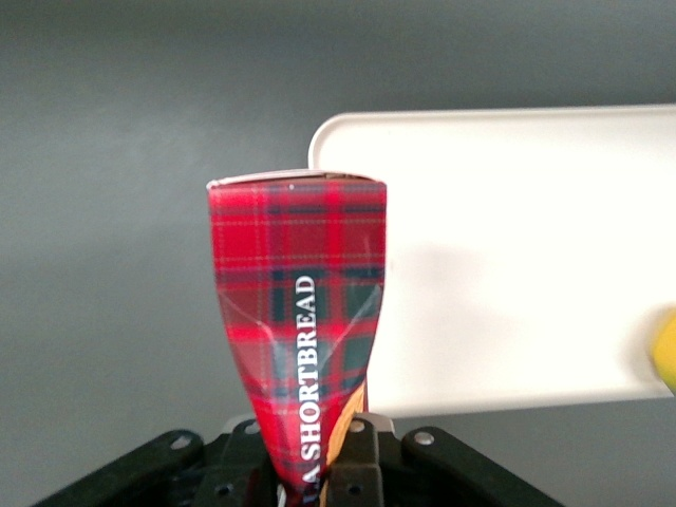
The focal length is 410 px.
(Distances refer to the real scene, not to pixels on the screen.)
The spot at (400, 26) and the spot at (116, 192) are 27 cm apart.
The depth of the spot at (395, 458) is 11 cm.
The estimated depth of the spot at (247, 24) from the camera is 32 cm.
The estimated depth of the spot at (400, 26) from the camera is 33 cm.
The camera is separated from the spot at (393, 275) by 36 cm.
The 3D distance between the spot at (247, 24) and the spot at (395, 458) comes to 33 cm.
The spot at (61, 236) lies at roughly 35 cm from the camera.
